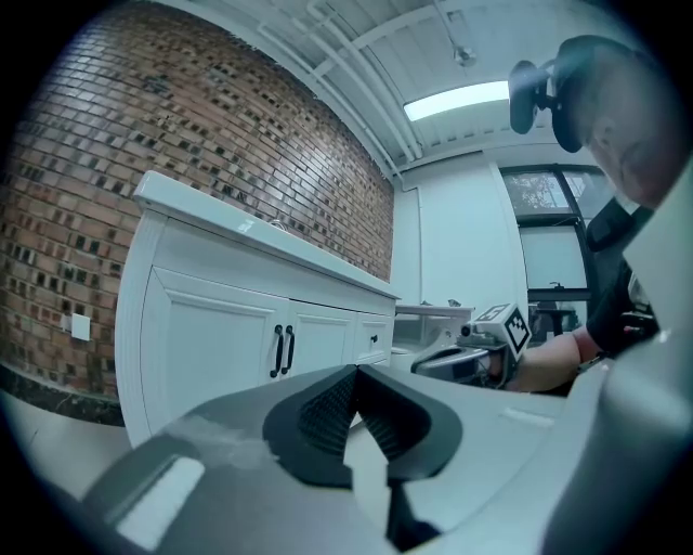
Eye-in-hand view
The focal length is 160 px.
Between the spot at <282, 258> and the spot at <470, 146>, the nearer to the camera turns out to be the spot at <282, 258>.
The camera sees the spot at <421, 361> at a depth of 0.203 meters.
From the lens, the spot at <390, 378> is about 0.080 meters away.
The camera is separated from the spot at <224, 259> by 0.293 meters.
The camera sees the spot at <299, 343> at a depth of 0.410 meters.
